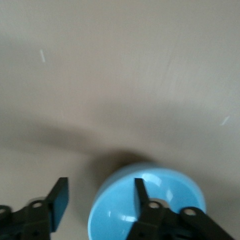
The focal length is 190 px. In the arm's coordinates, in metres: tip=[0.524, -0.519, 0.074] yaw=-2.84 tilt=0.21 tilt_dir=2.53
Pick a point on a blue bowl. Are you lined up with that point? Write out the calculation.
Blue bowl: pixel (168, 187)
Where the gripper would land: (95, 157)
Gap right in the image ≈ 0.085 m
Gap up in the image ≈ -0.035 m
Image right, in the arm's axes = (cos(yaw), sin(yaw)) = (cos(-2.84), sin(-2.84)) = (-0.955, -0.297)
Image up, in the arm's axes = (-sin(yaw), cos(yaw)) = (0.297, -0.955)
Move = gap right × image right + gap up × image up = 0.085 × (-0.955, -0.297) + (-0.035) × (0.297, -0.955) = (-0.092, 0.008) m
New position = tip + move = (0.524, -0.519) + (-0.092, 0.008) = (0.432, -0.511) m
Length of the move = √((-0.092)² + 0.008²) = 0.092 m
Lined up (within 0.02 m)? 0.092 ≥ 0.02, so no
